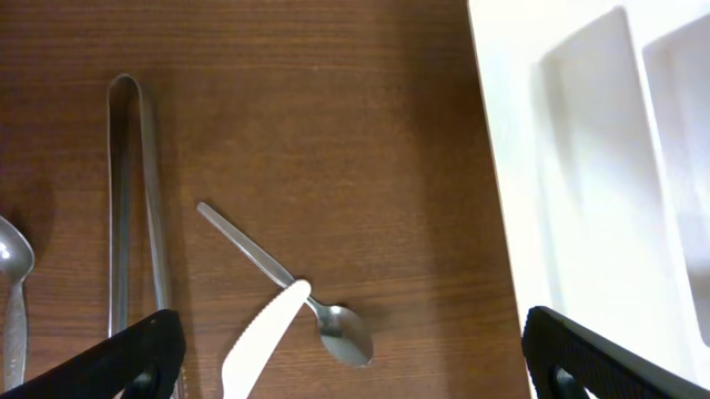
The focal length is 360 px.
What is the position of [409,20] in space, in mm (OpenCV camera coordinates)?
(37, -125, 248)

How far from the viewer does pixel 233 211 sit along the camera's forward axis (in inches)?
8.95

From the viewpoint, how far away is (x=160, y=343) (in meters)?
0.085

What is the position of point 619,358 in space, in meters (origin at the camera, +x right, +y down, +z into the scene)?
(0.048, 0.029, 0.065)

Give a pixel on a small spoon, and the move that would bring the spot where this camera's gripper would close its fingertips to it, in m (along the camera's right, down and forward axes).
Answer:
(282, 276), offset (-0.045, 0.014, 0.130)

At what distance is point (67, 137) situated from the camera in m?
0.225

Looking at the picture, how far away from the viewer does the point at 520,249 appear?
0.186 m

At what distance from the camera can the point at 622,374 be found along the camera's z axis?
0.202 feet

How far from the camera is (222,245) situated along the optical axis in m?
0.225

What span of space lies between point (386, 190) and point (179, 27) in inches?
6.88

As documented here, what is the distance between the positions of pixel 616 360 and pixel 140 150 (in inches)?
9.95

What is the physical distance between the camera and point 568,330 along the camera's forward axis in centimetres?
7.7

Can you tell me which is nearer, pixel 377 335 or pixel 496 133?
pixel 496 133

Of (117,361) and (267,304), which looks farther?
(267,304)

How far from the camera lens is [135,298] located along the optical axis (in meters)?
0.219

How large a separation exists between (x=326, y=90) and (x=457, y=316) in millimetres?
170

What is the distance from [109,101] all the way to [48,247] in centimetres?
9.8

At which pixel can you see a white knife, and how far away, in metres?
(257,344), 0.218 metres

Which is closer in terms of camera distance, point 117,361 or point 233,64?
point 117,361
